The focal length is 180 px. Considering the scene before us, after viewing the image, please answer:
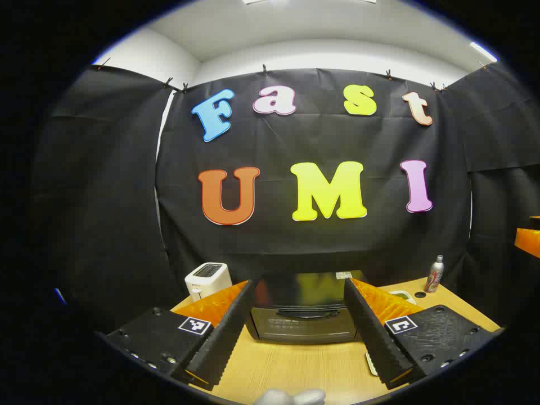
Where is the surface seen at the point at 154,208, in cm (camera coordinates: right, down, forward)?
(-57.8, 3.0, 75.6)

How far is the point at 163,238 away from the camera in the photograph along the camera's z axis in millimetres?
791

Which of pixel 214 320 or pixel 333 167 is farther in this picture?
pixel 333 167

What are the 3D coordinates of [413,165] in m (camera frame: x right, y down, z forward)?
(0.675, -0.213, 0.645)

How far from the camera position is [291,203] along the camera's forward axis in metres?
0.753

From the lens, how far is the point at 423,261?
604 mm

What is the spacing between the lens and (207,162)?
32.64 inches

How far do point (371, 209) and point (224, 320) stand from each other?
773mm

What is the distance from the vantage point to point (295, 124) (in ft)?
2.563

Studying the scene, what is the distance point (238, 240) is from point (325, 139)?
2.135ft

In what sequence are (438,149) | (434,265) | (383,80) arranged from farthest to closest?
1. (383,80)
2. (438,149)
3. (434,265)

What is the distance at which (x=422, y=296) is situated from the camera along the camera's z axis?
0.375 meters

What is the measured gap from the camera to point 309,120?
0.773 metres

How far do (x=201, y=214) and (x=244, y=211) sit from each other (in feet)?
0.724

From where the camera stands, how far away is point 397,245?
25.33 inches

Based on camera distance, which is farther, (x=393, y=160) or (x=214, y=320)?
(x=393, y=160)

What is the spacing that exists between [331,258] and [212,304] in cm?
69.4

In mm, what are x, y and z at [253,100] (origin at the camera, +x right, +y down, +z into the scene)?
(-116, -618, 822)

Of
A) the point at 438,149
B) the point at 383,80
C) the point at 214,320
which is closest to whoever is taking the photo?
the point at 214,320

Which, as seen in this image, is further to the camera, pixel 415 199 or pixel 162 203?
pixel 162 203

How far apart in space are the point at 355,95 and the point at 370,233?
0.835m

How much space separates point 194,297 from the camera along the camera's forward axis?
499 millimetres

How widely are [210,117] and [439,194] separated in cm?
127.7
